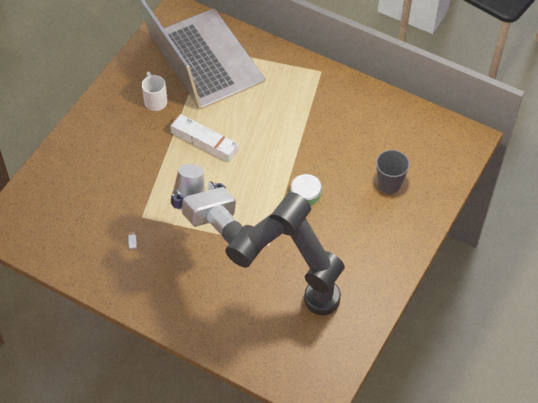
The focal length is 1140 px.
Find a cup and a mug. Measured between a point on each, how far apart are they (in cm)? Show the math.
Cup: pixel (391, 170), depth ≈ 310.7 cm
Mug: pixel (154, 92), depth ≈ 318.2 cm
Offset across the image ≈ 69.1 cm
Depth offset = 318.2 − 310.7 = 7.5 cm
Straight-line distance = √(offset across the image² + depth offset²) = √(69.1² + 7.5²) = 69.5 cm
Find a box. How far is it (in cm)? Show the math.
Location: (204, 138)
Edges: (173, 122), (236, 154)
Span in pixels = √((236 − 173)² + (154 − 122)²) = 71 px
Real span ≈ 20.1 cm
Distance from the camera = focal length × real span / span in pixels = 1140 × 20.1 / 71 = 322.7 cm
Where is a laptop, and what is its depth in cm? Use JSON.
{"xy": [204, 55], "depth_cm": 334.5}
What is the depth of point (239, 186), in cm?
310.2
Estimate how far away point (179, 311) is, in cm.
288.8
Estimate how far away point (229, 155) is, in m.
3.121
